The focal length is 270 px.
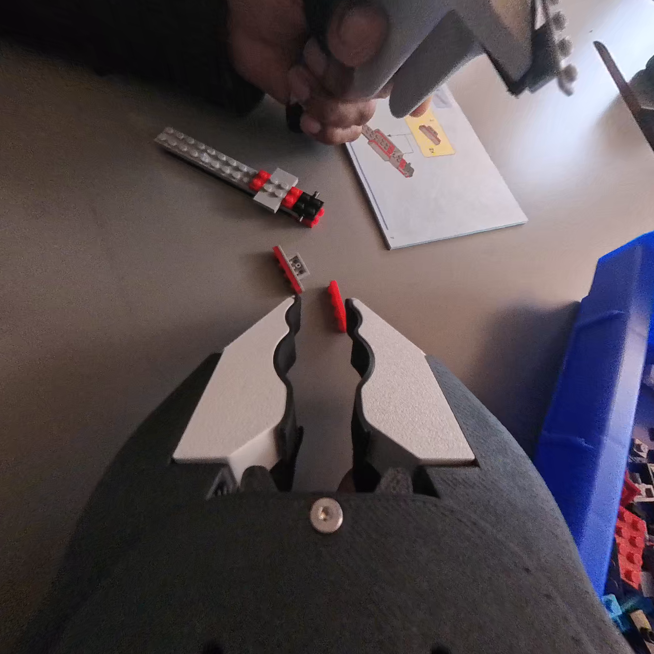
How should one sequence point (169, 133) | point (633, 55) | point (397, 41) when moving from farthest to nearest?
point (633, 55)
point (169, 133)
point (397, 41)

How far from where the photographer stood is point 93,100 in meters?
0.194

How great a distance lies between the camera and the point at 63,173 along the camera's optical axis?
17.2cm

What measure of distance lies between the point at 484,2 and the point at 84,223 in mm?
213

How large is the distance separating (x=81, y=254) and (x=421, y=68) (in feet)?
0.674

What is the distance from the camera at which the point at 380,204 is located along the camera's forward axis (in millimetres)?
203

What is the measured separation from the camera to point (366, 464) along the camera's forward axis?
0.145 m

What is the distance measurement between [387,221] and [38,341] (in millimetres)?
217

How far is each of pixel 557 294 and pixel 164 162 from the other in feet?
0.974

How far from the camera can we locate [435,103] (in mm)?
253

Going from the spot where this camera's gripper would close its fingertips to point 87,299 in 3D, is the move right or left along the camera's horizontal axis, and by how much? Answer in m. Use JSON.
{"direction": "left", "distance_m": 0.130}

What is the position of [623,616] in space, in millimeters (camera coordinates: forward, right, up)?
(133, 144, -140)

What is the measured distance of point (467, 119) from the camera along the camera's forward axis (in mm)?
253

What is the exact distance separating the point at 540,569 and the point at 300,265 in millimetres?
159

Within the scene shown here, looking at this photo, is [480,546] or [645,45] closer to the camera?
[480,546]

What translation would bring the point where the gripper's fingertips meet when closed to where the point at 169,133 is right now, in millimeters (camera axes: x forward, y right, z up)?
(34, -106, 117)

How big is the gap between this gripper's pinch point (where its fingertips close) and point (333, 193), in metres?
0.097

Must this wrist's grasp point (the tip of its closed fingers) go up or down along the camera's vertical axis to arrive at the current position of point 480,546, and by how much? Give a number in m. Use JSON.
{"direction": "down", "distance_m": 0.053}

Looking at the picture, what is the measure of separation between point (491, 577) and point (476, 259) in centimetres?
20.2

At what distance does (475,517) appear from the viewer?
5.1 centimetres

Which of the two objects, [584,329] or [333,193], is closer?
[584,329]

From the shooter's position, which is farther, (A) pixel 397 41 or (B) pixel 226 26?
(B) pixel 226 26

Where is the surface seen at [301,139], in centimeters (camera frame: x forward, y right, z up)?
(21.4, -2.0, 14.6)

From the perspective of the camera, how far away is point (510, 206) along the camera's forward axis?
22.5cm

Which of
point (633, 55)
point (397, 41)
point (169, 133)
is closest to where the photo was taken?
point (397, 41)

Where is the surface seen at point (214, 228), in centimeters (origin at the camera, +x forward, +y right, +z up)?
(17.7, -7.3, 6.4)

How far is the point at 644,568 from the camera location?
5.56 inches
